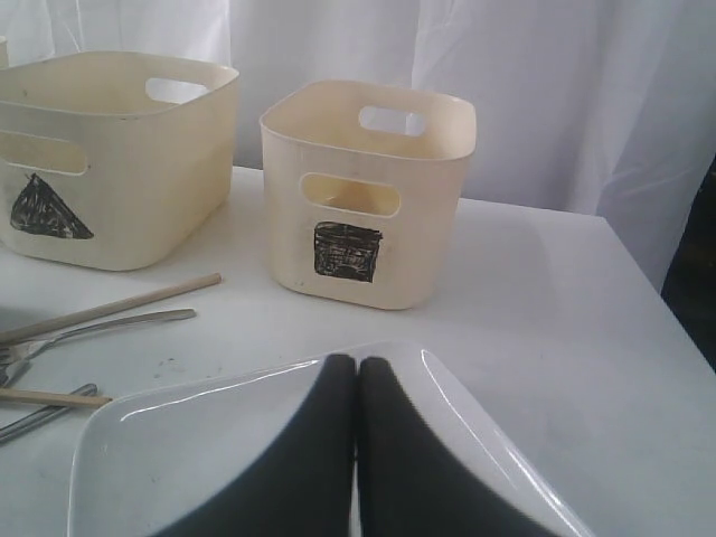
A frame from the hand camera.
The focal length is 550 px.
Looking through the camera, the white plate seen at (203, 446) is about 34 centimetres away.
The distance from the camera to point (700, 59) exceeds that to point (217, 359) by 26 centimetres.
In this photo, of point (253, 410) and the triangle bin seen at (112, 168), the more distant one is the triangle bin seen at (112, 168).
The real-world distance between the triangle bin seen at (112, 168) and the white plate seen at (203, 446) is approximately 23 centimetres.
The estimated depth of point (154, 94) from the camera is 67 centimetres.
